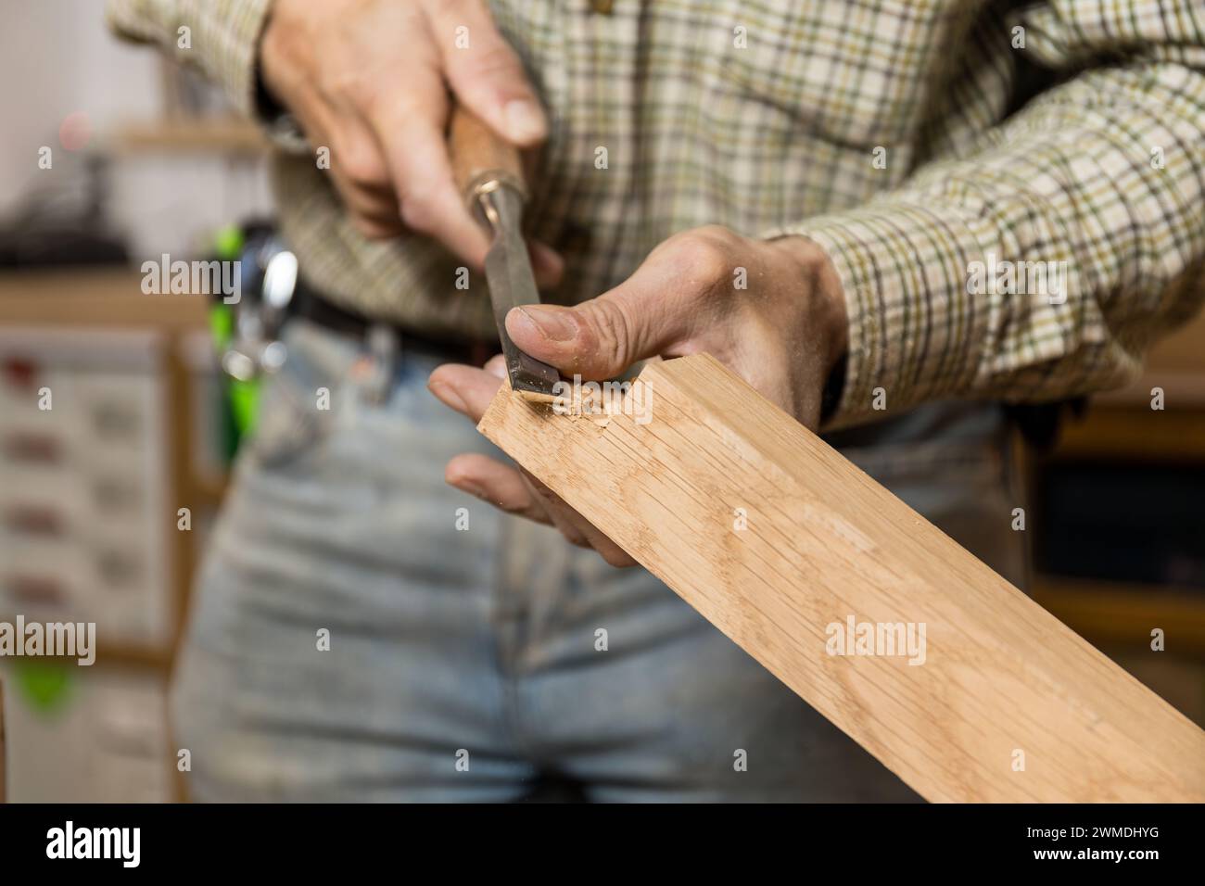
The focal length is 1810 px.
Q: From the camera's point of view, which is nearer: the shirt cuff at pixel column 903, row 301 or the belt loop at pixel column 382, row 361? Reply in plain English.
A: Of the shirt cuff at pixel column 903, row 301 and the belt loop at pixel column 382, row 361, the shallower in depth is the shirt cuff.
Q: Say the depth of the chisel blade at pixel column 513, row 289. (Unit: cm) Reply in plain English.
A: The depth of the chisel blade at pixel column 513, row 289 is 84.1 centimeters.
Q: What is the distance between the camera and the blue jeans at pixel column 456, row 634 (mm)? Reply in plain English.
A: The camera sees the blue jeans at pixel column 456, row 634 at a depth of 1099 millimeters.
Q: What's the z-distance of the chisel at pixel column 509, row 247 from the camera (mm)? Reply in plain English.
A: In this image, the depth of the chisel at pixel column 509, row 247 is roughly 876 millimeters.
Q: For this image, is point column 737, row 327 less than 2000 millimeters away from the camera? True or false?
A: true
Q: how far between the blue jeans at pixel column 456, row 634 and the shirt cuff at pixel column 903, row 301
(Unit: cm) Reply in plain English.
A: The shirt cuff at pixel column 903, row 301 lies at a distance from the blue jeans at pixel column 456, row 634 of about 37.3 centimeters.
